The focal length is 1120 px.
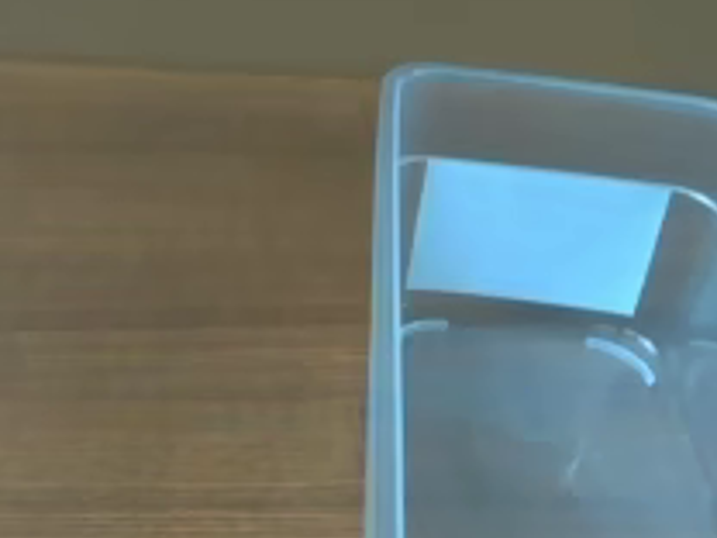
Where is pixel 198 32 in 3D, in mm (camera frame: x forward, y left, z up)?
(601, 87, 127)

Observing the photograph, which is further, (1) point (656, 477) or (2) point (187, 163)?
(2) point (187, 163)

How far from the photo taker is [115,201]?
48.1 centimetres

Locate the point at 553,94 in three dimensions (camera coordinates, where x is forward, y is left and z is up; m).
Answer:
(0.389, -0.066, 0.060)

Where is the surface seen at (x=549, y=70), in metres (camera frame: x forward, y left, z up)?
(0.643, -0.108, 0.112)

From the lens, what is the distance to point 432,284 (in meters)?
0.428

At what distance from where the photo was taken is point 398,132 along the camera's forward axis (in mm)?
365

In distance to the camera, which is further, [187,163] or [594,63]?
[594,63]

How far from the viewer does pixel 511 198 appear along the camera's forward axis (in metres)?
0.410

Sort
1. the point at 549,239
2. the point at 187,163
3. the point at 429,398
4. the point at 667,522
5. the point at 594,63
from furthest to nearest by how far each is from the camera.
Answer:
1. the point at 594,63
2. the point at 187,163
3. the point at 549,239
4. the point at 429,398
5. the point at 667,522

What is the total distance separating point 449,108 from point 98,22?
276 millimetres

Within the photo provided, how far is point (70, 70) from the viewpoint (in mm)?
589

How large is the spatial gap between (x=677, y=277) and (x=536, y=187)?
2.76 inches

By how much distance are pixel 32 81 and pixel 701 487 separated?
0.386 m

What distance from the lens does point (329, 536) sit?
334mm

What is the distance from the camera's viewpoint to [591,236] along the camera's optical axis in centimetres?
42.3

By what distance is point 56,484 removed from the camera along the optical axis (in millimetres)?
337

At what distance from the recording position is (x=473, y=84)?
38.3 cm

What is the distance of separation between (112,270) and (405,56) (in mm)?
255

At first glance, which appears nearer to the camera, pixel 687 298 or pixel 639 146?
pixel 639 146

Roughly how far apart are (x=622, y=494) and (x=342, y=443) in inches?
3.62

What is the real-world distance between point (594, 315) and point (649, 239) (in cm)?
3.7

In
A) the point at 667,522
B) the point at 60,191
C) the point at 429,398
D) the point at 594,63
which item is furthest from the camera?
the point at 594,63
